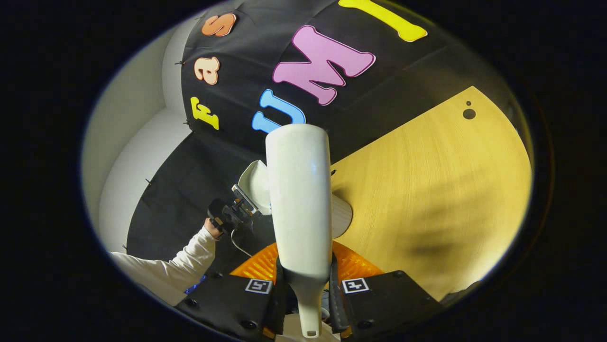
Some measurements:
distance from camera to the spot at pixel (287, 240)? Tell me briefly.
Answer:
8.4cm.
What's the distance from my viewpoint to the spot at pixel (298, 273)? Tell me briefly.
Answer:
8.4cm from the camera.
depth of the spot at pixel (271, 155)
Tell me briefly.
Answer:
Approximately 8.6cm.
Tell me the distance from the viewpoint to the spot at pixel (291, 153). Tell me briefly.
Answer:
8.1cm from the camera.
